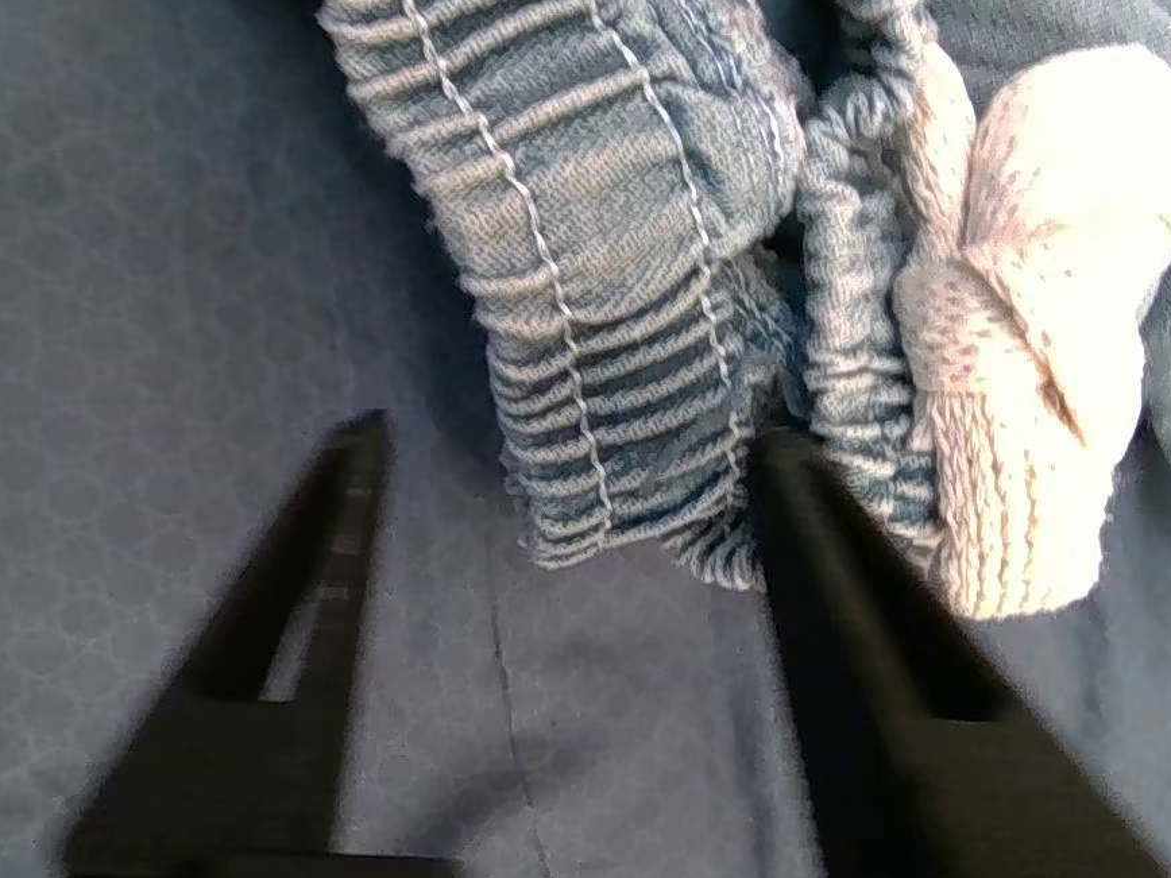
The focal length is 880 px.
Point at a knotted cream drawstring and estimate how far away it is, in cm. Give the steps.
Pixel: (1034, 339)
Opposite edges: (1044, 612), (1047, 59)
Size in the image = sqrt((1047 - 1044)**2 + (612 - 59)**2) = 553 px
True size ~ 8.2 cm
Depth = focal length * true size / size in the image = 880 * 8.2 / 553 = 13.0 cm
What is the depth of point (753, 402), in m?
0.138
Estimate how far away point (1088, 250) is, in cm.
11.9
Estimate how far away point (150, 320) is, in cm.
12.5
